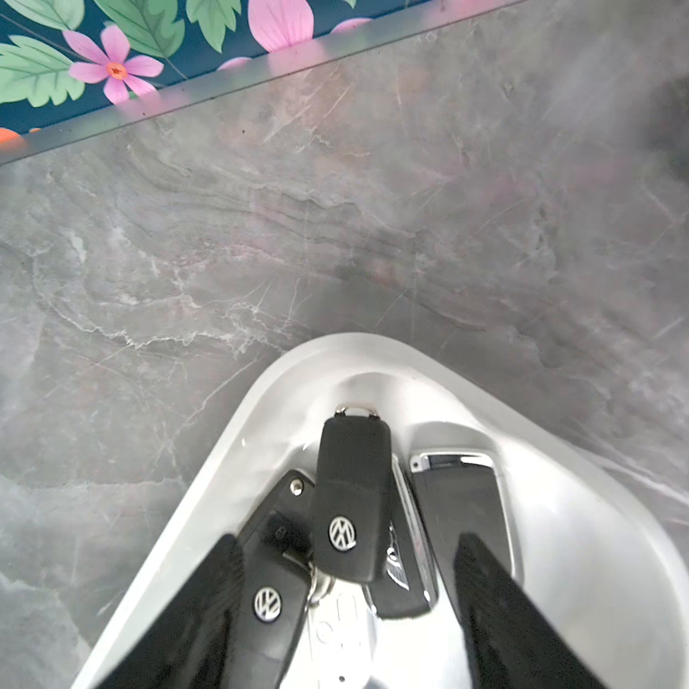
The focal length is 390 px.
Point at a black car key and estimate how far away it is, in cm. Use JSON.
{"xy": [352, 503], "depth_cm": 16.6}
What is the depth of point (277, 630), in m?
0.165
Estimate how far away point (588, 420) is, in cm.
18.0
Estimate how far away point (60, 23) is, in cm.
24.0
